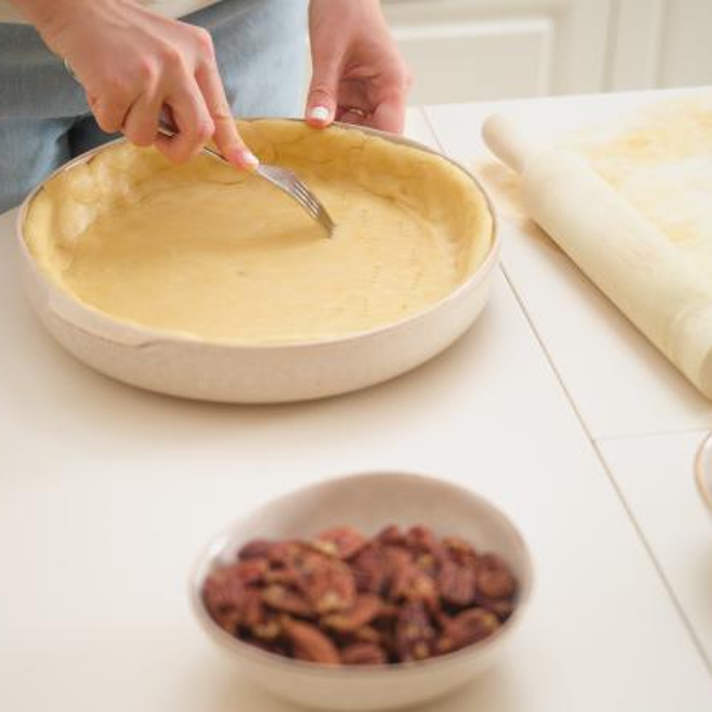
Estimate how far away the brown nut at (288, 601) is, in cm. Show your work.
Endpoints: (261, 590), (313, 614)
Actual span ~ 2.9 cm
Span in the image = sqrt((313 - 261)**2 + (614 - 590)**2) = 57 px
Focal length ~ 1170 px
Depth = focal length * actual span / span in the image = 1170 * 2.9 / 57 = 59.5 cm
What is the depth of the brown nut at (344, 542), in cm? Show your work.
Endpoints: (320, 533), (361, 549)
Actual span ~ 2.4 cm
Span in the image = sqrt((361 - 320)**2 + (549 - 533)**2) = 44 px
Depth = focal length * actual span / span in the image = 1170 * 2.4 / 44 = 63.8 cm
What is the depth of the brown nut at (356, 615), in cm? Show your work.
Endpoints: (328, 627), (378, 597)
Actual span ~ 2.9 cm
Span in the image = sqrt((378 - 328)**2 + (627 - 597)**2) = 58 px
Depth = focal length * actual span / span in the image = 1170 * 2.9 / 58 = 58.5 cm
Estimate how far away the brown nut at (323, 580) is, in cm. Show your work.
Endpoints: (322, 555), (322, 613)
Actual span ~ 3.0 cm
Span in the image = 613 - 555 = 58 px
Depth = focal length * actual span / span in the image = 1170 * 3.0 / 58 = 60.5 cm
